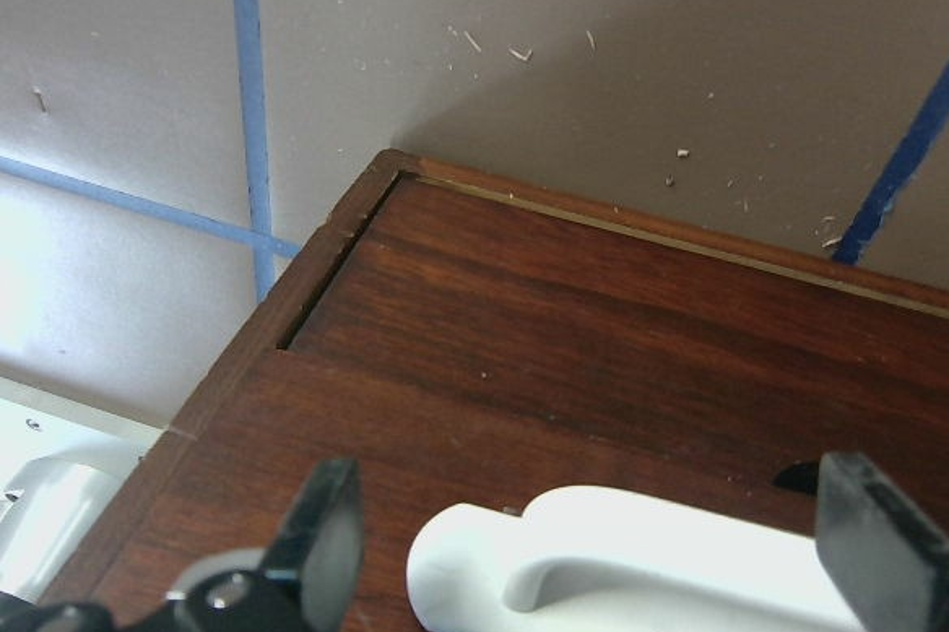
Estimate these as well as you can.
From the fingertips, how would one move along the gripper's axes to arrive at the white bar handle at (650, 572)?
It's 0.5 inches right, 0.9 inches down and 0.2 inches back.

